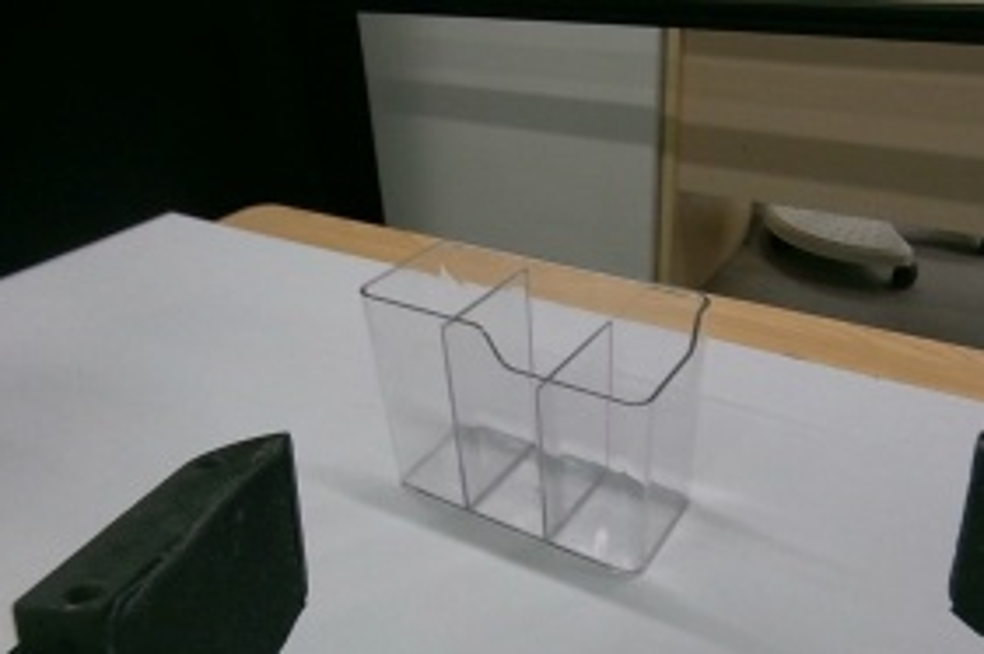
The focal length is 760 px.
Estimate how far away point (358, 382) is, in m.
0.433
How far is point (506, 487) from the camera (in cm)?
31.5
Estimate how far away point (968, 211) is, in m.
1.284
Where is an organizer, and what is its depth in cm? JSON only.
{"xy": [516, 456], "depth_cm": 30.1}
